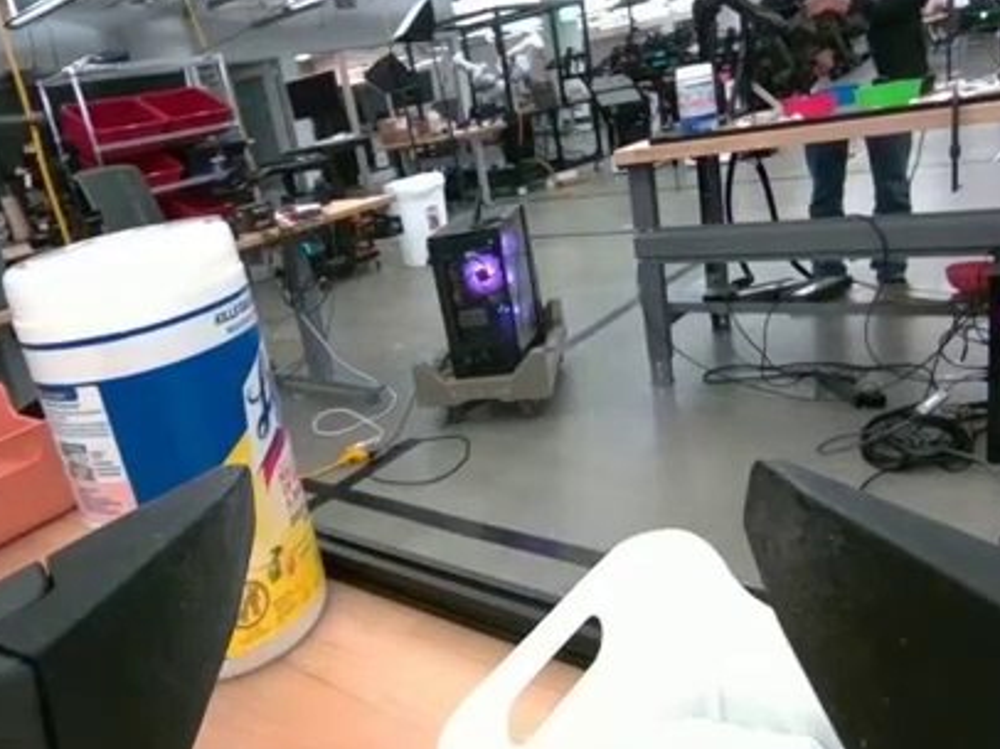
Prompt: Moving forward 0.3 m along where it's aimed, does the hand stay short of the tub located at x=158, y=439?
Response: No

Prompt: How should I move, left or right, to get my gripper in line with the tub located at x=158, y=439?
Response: left

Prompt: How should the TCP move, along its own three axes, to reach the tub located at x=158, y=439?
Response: Left: 0.121 m, down: 0.094 m, forward: 0.203 m

